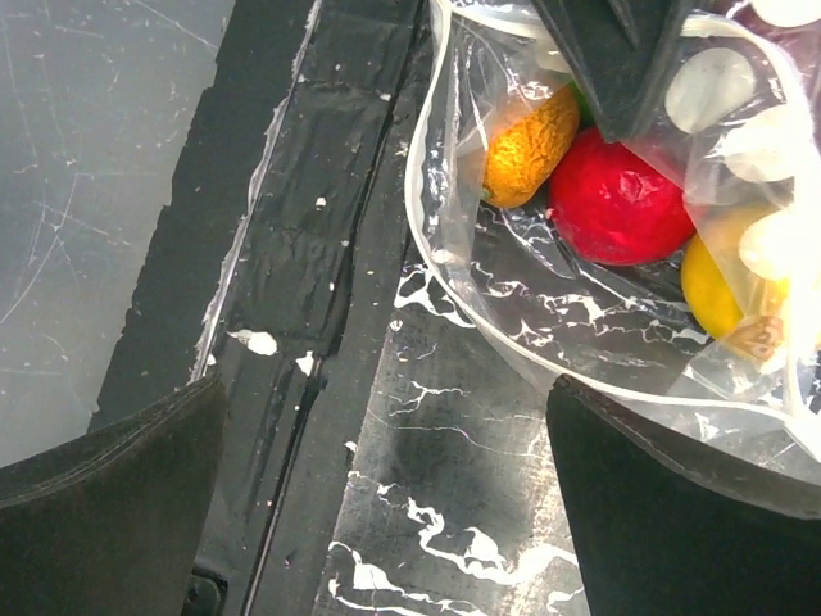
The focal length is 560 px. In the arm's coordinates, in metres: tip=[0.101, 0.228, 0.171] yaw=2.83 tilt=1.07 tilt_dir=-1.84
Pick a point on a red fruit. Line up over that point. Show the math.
Red fruit: at (621, 218)
Going straight down, the gripper lands at: (411, 403)
Error right in the picture ≈ 0.099 m
Error up in the picture ≈ 0.079 m
Picture right, in the arm's axes = (cos(yaw), sin(yaw)) = (cos(2.83), sin(2.83)) = (-0.952, 0.307)
Picture up, in the arm's axes = (-sin(yaw), cos(yaw)) = (-0.307, -0.952)
Move = error right · picture right + error up · picture up = 0.099 · (-0.952, 0.307) + 0.079 · (-0.307, -0.952) = (-0.119, -0.045) m
Target = tip + move = (0.101, 0.228) + (-0.119, -0.045) = (-0.018, 0.183) m
Distance to move = √((-0.119)² + (-0.045)²) = 0.127 m
Already lined up (within 0.02 m)? 0.127 ≥ 0.02, so no
